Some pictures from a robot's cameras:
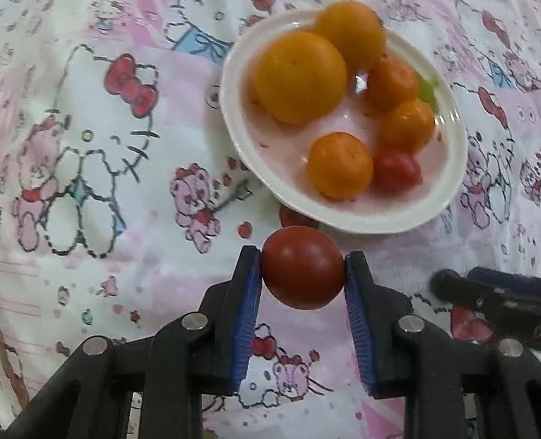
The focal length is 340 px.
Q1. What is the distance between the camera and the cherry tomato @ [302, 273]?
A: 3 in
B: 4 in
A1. B

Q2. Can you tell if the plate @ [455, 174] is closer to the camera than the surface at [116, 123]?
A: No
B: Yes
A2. A

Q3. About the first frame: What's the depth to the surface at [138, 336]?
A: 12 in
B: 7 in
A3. B

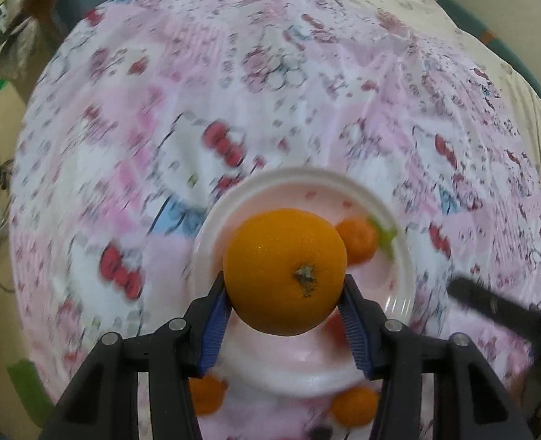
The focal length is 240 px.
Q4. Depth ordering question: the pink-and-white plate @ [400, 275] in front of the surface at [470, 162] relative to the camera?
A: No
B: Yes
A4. B

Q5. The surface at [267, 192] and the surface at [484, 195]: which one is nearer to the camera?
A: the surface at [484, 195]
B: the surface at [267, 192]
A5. B

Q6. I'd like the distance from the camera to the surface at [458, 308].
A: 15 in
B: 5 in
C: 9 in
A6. C

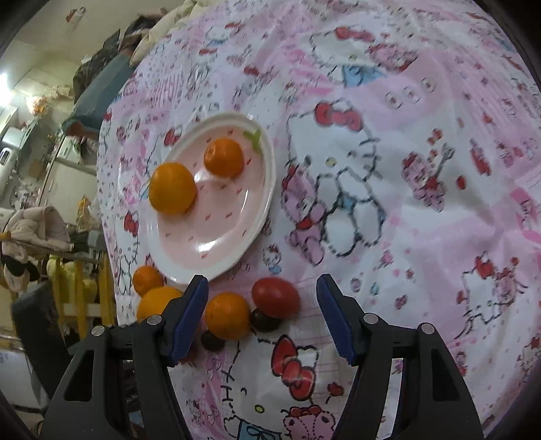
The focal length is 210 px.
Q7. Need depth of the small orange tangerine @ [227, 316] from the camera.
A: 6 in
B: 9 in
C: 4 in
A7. A

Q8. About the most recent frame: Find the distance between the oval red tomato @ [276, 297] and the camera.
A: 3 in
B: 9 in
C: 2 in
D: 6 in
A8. D

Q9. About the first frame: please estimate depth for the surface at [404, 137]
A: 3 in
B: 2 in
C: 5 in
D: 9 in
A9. D

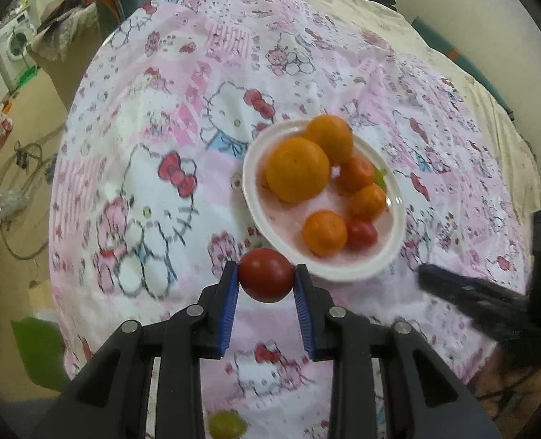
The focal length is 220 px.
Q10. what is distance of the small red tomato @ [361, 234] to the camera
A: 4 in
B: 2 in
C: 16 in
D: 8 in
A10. D

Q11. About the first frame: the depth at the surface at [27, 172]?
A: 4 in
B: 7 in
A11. B

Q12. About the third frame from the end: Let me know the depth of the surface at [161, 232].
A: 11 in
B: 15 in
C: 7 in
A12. C

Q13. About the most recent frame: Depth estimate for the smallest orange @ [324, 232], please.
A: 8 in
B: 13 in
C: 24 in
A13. A

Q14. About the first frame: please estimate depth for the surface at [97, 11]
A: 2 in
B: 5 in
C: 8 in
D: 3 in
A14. C

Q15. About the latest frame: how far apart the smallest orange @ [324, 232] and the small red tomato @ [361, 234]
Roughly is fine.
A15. 2 in

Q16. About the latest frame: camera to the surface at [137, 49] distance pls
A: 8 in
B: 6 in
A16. A

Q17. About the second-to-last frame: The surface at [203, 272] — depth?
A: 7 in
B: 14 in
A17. A

